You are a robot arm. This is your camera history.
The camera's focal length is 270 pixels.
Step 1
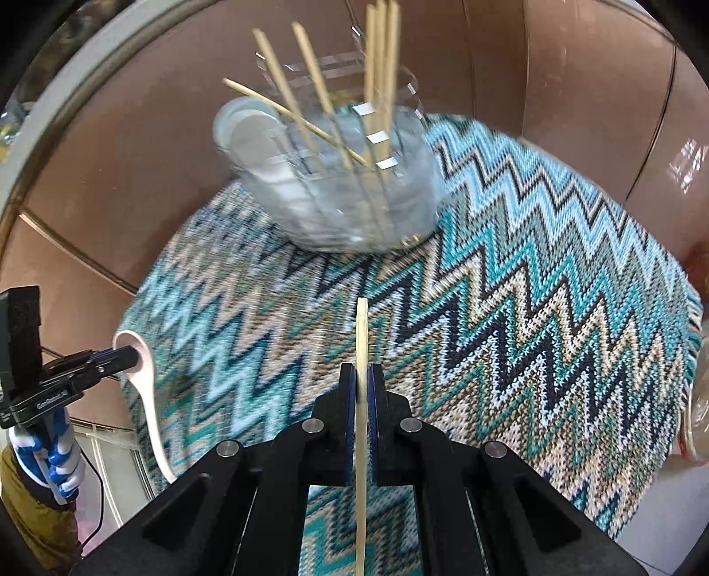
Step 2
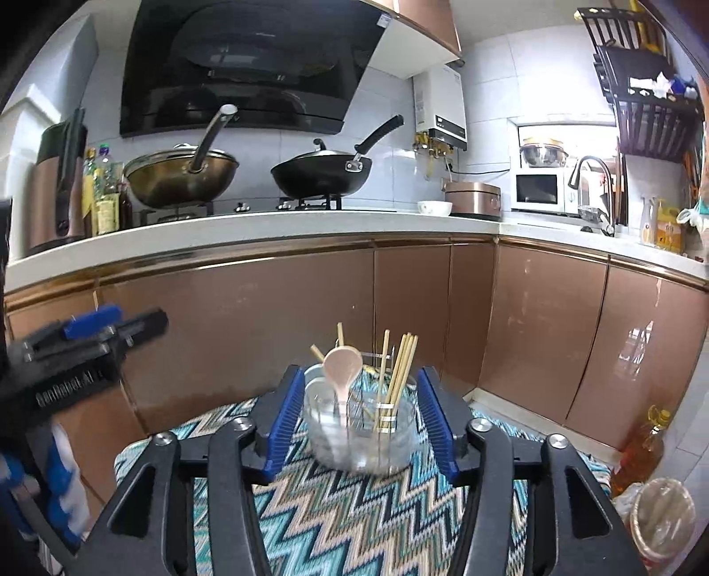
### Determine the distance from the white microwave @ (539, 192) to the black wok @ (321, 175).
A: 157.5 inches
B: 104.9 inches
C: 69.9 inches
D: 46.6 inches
D: 46.6 inches

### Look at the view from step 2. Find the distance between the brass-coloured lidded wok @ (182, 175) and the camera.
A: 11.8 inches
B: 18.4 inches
B: 18.4 inches

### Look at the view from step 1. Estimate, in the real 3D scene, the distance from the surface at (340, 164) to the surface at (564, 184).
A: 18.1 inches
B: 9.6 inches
B: 9.6 inches

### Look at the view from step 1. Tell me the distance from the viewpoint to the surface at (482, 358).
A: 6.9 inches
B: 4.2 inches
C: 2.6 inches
A: 6.9 inches

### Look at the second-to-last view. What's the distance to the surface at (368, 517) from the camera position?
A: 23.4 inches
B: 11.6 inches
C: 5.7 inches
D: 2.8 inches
C: 5.7 inches

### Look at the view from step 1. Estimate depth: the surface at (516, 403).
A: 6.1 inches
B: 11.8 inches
A: 6.1 inches

